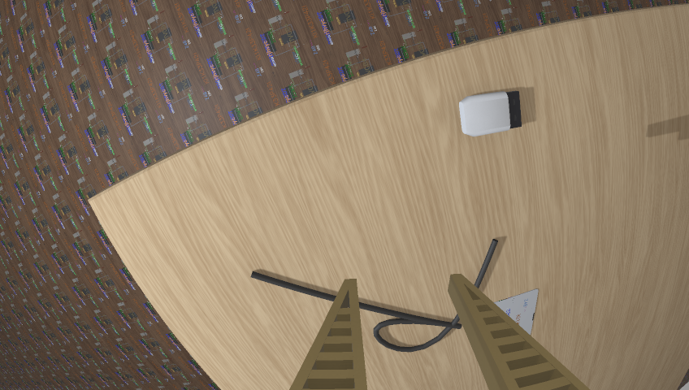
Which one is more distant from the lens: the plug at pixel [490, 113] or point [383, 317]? That would be point [383, 317].
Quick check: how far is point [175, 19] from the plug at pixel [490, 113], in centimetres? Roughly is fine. 103 centimetres or so.
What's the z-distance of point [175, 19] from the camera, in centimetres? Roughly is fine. Close to 87 centimetres.
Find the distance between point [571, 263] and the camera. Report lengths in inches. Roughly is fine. Roughly 11 inches from the viewpoint.
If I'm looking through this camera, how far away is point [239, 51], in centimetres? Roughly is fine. The camera is 93 centimetres from point [239, 51].
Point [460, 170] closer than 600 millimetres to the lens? yep
